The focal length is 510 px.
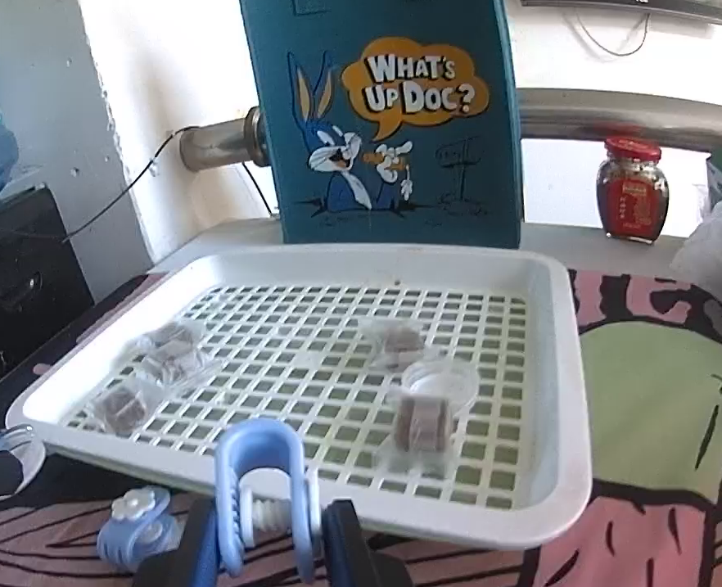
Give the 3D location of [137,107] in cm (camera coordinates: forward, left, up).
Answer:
(55.5, 26.5, 24.4)

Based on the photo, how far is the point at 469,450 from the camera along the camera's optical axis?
225mm

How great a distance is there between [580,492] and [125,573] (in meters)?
0.197

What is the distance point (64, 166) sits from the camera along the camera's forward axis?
55.9 cm

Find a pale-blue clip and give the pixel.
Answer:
[268, 498]

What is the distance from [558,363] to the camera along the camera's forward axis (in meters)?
0.238

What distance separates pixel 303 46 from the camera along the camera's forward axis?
0.472m

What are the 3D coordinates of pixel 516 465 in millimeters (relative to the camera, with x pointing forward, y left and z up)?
(213, -73, -75)

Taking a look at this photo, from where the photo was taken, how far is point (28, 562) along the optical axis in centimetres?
18.4

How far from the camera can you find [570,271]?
0.400m

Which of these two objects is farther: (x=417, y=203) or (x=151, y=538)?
(x=417, y=203)

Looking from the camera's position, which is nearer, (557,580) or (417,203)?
(557,580)

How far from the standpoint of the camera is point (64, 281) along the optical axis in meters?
0.543

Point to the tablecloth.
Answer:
[689,567]

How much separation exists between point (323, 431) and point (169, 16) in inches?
25.04

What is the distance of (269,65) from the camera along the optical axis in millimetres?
479

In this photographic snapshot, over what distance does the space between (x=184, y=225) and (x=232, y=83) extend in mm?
282

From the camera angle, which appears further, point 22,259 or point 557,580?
point 22,259

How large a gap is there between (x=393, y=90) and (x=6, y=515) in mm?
480

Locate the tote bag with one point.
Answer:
[382,101]
